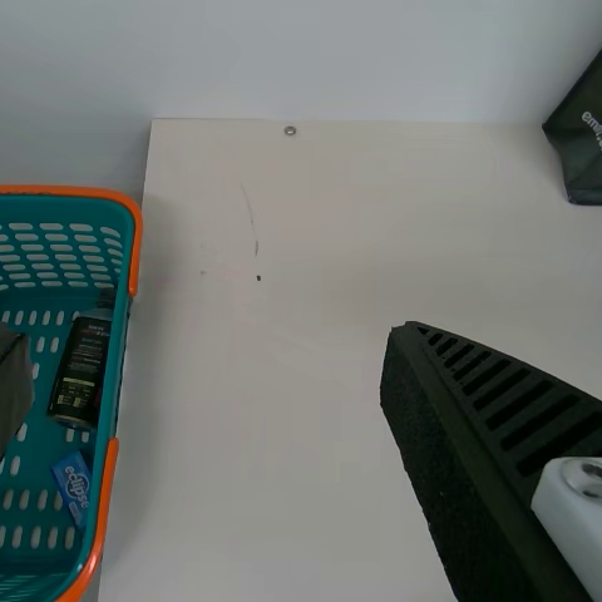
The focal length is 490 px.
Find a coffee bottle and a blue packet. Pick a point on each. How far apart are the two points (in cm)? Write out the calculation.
Coffee bottle: at (80, 366), depth: about 53.4 cm
Blue packet: at (70, 483), depth: about 52.0 cm
Difference in the image plane: about 12.3 cm
Depth difference = 53.4 - 52.0 = 1.4 cm
Distance = sqrt(difference in the image plane^2 + depth difference^2) = sqrt(12.3^2 + 1.4^2) = 12.4 cm
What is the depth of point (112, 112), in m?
0.588
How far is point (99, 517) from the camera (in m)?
0.342
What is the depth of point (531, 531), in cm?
6.3
